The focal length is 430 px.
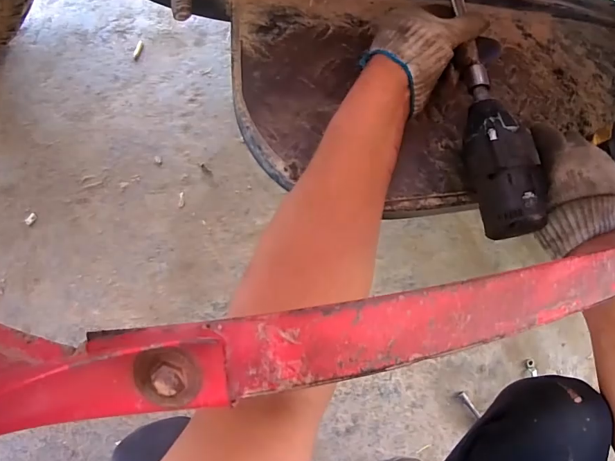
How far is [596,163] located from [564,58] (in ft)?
0.788

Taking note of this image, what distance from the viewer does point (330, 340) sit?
0.475 feet

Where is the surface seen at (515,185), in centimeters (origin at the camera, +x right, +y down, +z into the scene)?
(17.0, -3.7, 32.0)

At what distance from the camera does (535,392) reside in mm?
335

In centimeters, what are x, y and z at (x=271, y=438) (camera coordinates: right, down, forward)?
(-2.5, 12.2, 23.0)

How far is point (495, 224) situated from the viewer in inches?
13.14

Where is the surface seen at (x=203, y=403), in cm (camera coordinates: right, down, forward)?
(-3.6, 5.7, 13.1)

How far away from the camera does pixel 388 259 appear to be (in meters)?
0.688

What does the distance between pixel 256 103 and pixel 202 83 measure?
357 mm

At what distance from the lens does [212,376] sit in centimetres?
13.2

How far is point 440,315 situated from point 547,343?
0.730 meters

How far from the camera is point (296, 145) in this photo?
38.6cm

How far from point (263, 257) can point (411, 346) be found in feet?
0.550

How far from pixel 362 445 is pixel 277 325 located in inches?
23.66

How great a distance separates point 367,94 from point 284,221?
12.3 centimetres

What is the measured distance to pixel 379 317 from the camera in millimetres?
149

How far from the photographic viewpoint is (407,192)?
0.390 m

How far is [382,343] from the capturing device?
0.149m
